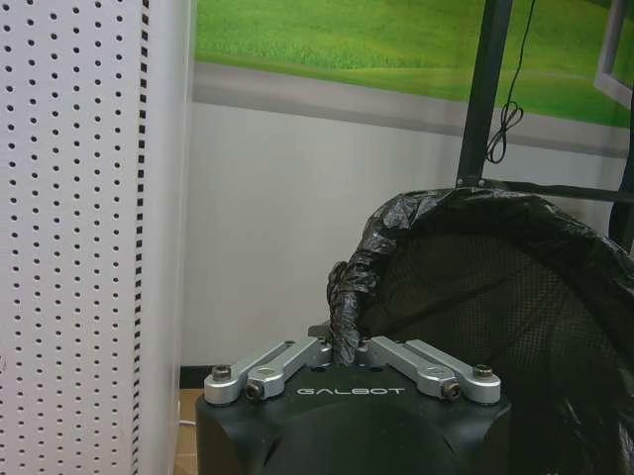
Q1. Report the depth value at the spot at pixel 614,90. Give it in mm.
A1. 1093

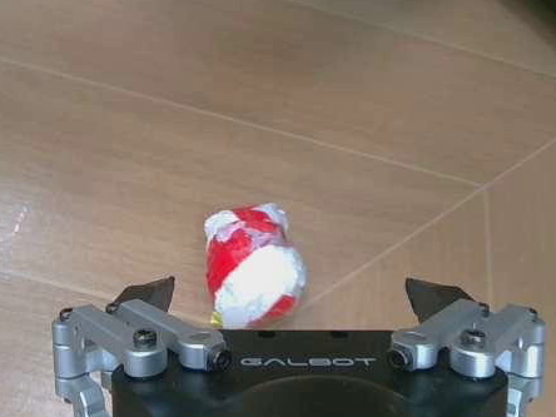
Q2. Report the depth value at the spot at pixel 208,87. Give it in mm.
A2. 357

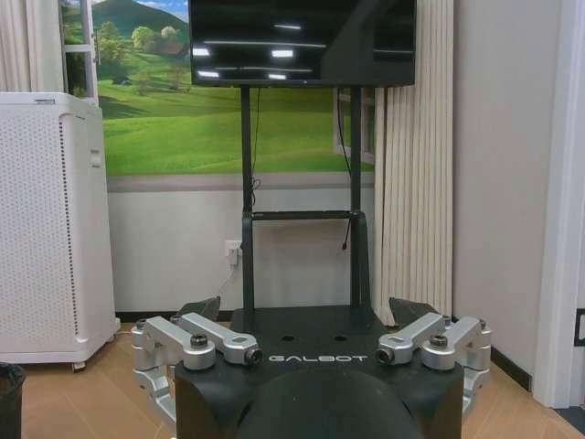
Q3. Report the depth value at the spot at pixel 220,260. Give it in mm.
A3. 1882

